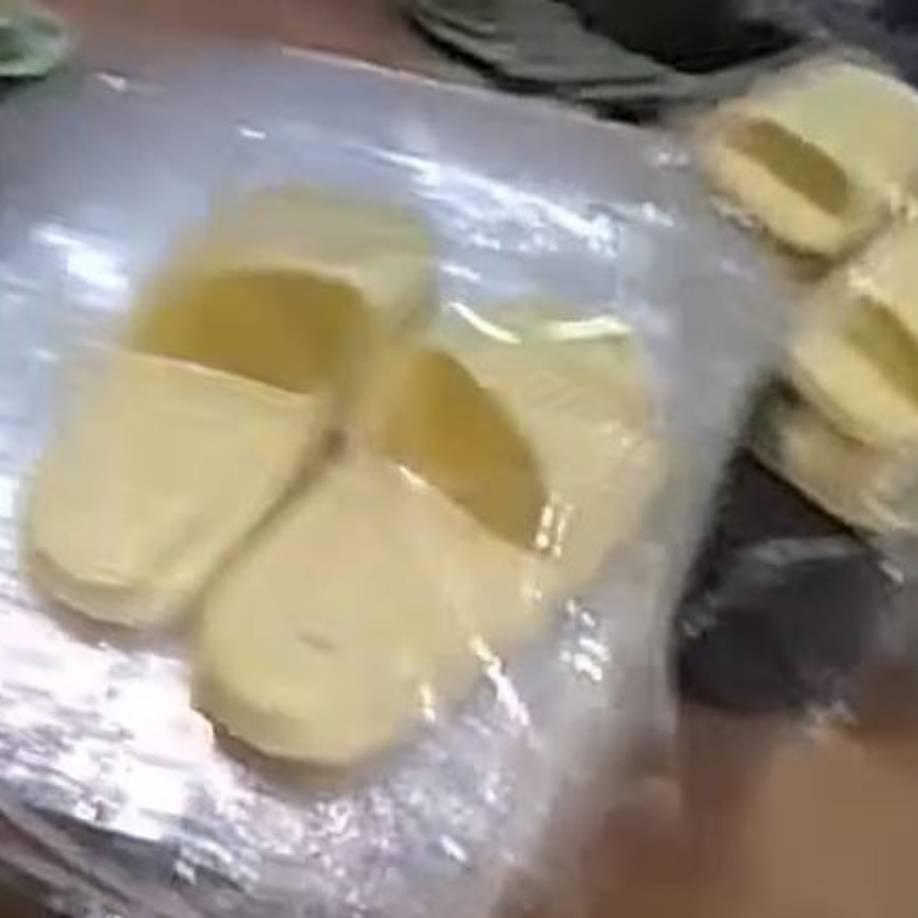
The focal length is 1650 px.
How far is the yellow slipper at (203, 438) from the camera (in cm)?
66.4
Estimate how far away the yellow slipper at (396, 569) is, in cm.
64.1
